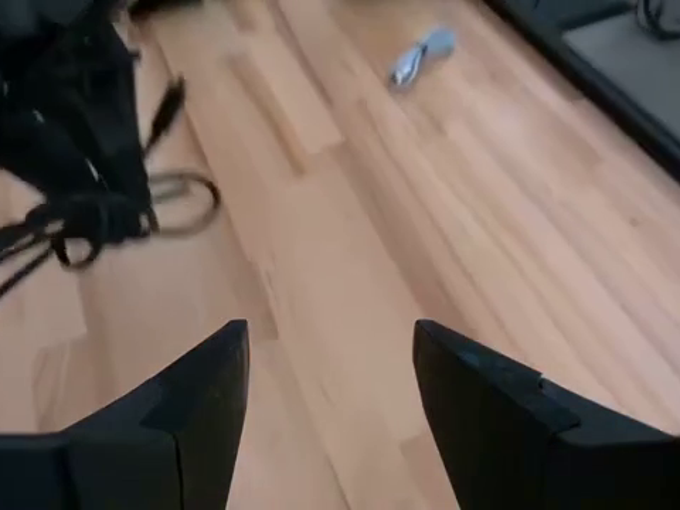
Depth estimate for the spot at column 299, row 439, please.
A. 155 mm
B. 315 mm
B. 315 mm
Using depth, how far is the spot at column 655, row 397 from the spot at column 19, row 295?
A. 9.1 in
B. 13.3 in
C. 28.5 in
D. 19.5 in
D. 19.5 in
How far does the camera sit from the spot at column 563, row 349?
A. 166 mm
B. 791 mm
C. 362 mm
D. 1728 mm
C. 362 mm
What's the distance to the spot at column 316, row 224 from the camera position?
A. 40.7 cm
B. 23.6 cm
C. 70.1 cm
A. 40.7 cm
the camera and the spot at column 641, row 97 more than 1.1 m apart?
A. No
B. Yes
B. Yes
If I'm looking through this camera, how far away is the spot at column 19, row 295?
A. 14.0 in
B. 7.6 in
A. 14.0 in
